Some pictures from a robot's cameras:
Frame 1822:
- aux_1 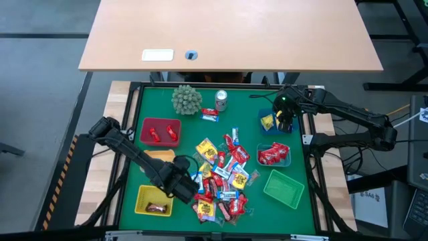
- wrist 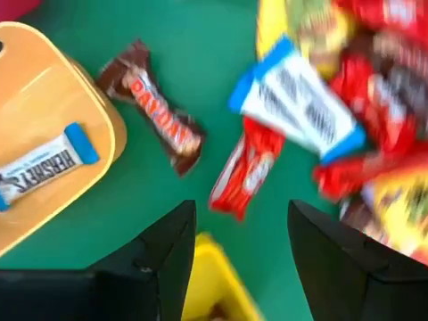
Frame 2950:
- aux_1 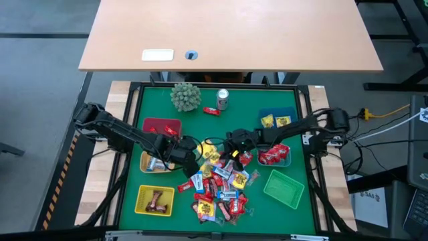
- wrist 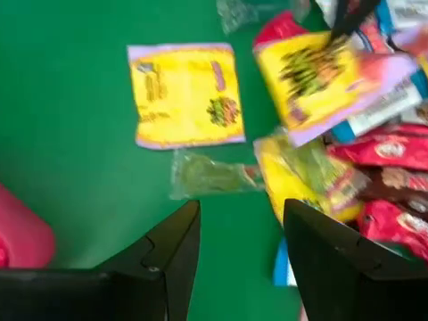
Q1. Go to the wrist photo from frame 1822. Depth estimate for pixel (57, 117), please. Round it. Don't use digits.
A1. twenty-two centimetres

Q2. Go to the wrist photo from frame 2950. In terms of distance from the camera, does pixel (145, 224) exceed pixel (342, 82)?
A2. yes

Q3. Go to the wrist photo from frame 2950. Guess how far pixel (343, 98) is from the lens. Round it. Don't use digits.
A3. seventeen centimetres

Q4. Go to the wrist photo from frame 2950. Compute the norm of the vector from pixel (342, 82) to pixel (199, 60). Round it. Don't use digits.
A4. ten centimetres

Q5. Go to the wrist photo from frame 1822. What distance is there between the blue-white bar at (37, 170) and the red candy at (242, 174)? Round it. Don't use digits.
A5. sixteen centimetres

